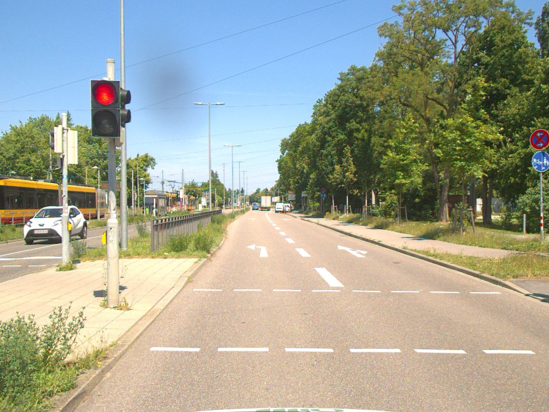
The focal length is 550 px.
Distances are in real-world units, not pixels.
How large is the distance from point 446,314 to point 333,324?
1.76 metres

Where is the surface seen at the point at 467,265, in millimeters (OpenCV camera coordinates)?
(4561, 1333, 13142)

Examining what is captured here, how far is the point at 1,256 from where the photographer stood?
17346 millimetres

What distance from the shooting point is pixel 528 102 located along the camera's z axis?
33.4 meters

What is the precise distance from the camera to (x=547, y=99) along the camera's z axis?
99.5ft

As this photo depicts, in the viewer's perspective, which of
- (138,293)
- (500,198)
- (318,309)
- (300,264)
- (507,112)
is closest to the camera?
(318,309)

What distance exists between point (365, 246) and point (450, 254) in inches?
200

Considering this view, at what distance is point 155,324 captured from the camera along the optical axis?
697 centimetres

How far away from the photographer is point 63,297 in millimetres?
8396

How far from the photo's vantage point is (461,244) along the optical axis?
1917cm

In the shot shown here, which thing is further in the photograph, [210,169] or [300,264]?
[210,169]

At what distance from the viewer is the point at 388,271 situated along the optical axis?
12569mm

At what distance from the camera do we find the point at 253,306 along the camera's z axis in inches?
328

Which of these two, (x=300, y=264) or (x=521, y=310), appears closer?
(x=521, y=310)

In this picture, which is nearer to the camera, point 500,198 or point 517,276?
point 517,276

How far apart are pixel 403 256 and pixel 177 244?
672 centimetres

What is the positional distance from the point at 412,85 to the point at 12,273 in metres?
24.9

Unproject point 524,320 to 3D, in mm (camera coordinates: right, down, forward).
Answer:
(3356, 1462, 7477)

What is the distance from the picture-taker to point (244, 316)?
25.1 ft

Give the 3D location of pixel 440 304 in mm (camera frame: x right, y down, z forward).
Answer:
(2577, 1455, 8636)

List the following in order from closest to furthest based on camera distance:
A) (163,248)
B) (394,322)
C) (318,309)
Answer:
(394,322) < (318,309) < (163,248)

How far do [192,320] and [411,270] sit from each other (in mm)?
7019

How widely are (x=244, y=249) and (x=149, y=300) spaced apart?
34.3 feet
